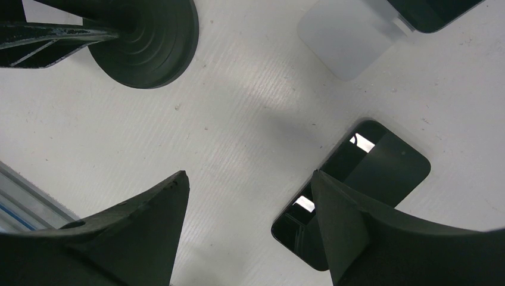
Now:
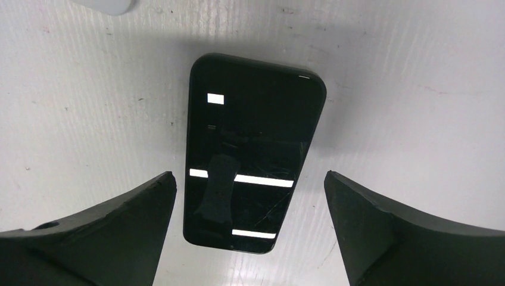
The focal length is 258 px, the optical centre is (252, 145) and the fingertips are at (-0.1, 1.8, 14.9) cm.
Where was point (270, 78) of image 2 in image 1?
[403, 149]
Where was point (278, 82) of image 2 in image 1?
[406, 153]
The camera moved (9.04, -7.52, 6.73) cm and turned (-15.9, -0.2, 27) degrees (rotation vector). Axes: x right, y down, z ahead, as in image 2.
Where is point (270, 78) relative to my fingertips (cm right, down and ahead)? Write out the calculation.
Match in image 1: (403, 149)
Lens distortion: small
With the camera's turn undone = (403, 149) rotated by (15.9, 0.2, -27) degrees = (382, 2)
Disparity in x = 382 − 270 = 112 px
Pixels from centre = 382 − 252 = 130 px
Depth = (focal length × move right − pixels from centre × move ahead) / disparity = (258 × 9.04 − 130 × 6.73) / 112 = (2332.32 − 874.9) / 112 = 1457.42 / 112 = 13.0 cm
Right of the camera = (x − centre x) × depth / focal length = (270 − 252) × 13.0 / 258 = 0.9 cm
Down from the camera = (y − centre y) × depth / focal length = (78 − 145) × 13.0 / 258 = -3.4 cm
Offset = (right, down, depth) − fingertips = (0.9, -3.4, 13.0) − (-0.1, 1.8, 14.9) = (1.0, -5.2, -1.9) cm
Between the fingers? no
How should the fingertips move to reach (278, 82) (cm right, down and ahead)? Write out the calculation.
Match in image 1: (406, 153)
Lens distortion: small
With the camera's turn undone = (406, 153) rotated by (15.9, 0.2, -27) degrees = (387, 5)
Disparity in x = 387 − 278 = 109 px
Pixels from centre = 387 − 252 = 135 px
Depth = (focal length × move right − pixels from centre × move ahead) / disparity = (258 × 9.04 − 135 × 6.73) / 109 = (2332.32 − 908.55) / 109 = 1423.77 / 109 = 13.1 cm
Right of the camera = (x − centre x) × depth / focal length = (278 − 252) × 13.1 / 258 = 1.3 cm
Down from the camera = (y − centre y) × depth / focal length = (82 − 145) × 13.1 / 258 = -3.2 cm
Offset = (right, down, depth) − fingertips = (1.3, -3.2, 13.1) − (-0.1, 1.8, 14.9) = (1.4, -5.0, -1.8) cm
Between the fingers? no
